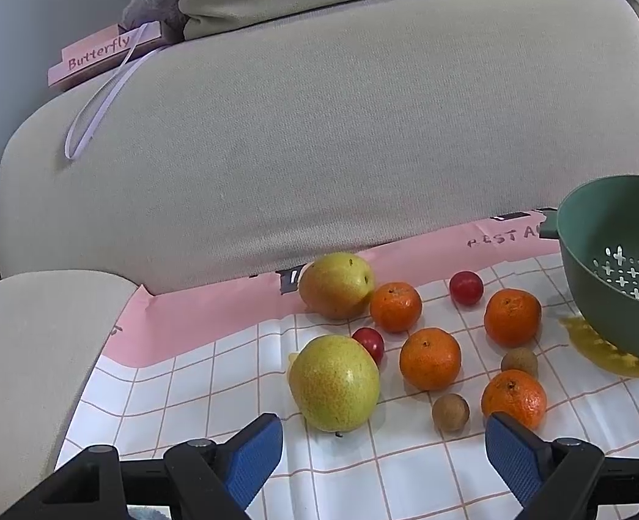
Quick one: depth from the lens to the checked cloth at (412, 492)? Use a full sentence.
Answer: The estimated depth of the checked cloth at (412, 492) from the camera is 26.3 cm.
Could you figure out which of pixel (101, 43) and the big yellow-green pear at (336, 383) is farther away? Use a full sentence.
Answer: Between pixel (101, 43) and the big yellow-green pear at (336, 383), the more distant from the lens is pixel (101, 43).
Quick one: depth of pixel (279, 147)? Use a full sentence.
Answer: Along the camera's viewing axis, pixel (279, 147) is 51.3 cm out.
